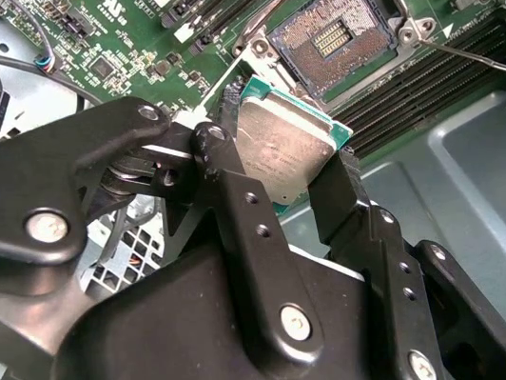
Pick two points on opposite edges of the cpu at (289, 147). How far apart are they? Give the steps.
Real size ≈ 4.2 cm
Opposite edges: (238, 104), (318, 172)
Size in the image = √((318 - 238)² + (172 - 104)²) = 105 px
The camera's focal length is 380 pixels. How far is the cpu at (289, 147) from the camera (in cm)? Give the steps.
Distance = focal length · real size / size in the image = 380 · 4.2 / 105 = 15.2 cm
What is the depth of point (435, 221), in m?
0.201
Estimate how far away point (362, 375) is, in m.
0.067
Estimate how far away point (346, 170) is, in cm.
13.5
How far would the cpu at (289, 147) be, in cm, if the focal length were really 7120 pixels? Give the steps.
Distance = focal length · real size / size in the image = 7120 · 4.2 / 105 = 284.8 cm
